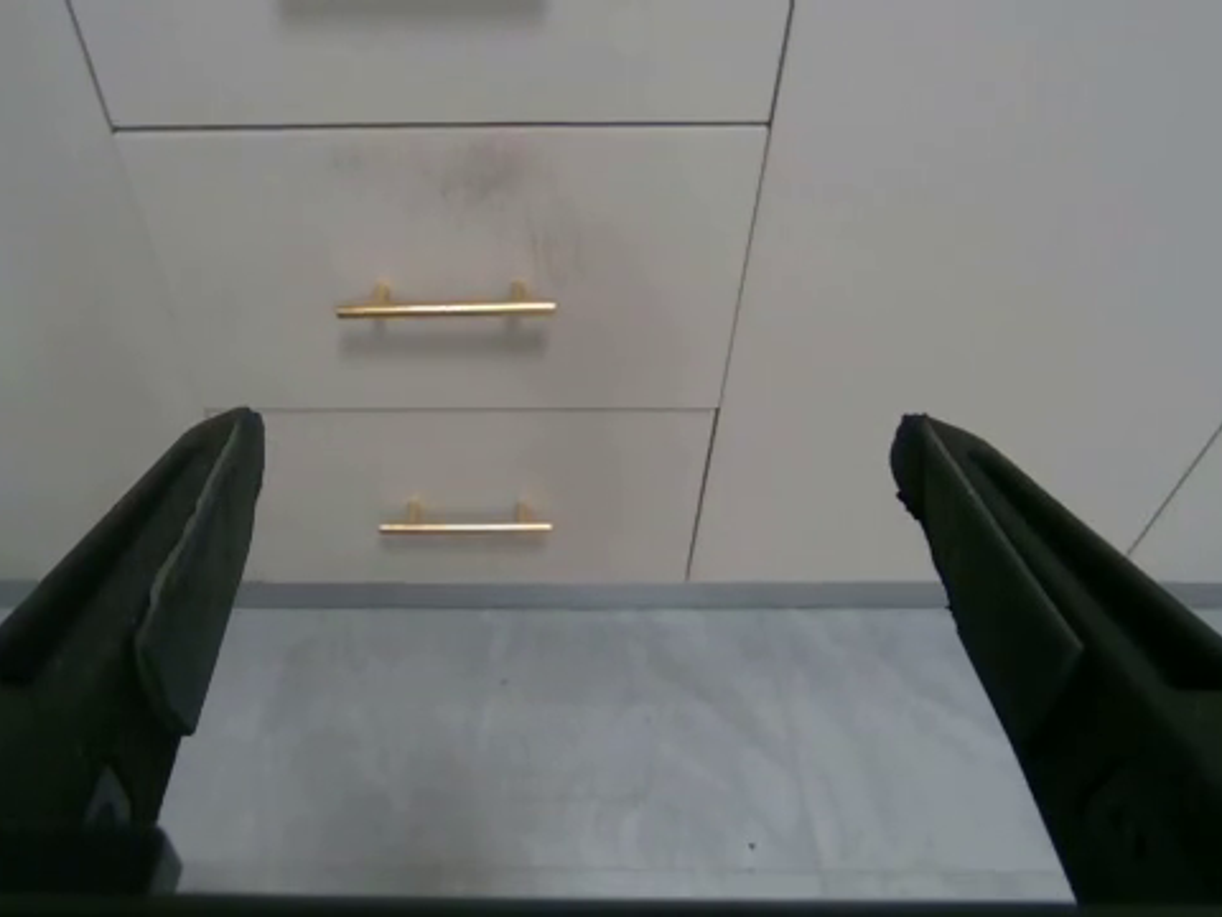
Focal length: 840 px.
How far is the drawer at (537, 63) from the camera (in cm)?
48.7
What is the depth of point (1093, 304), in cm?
60.5
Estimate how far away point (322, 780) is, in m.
0.741
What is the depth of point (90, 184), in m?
0.528
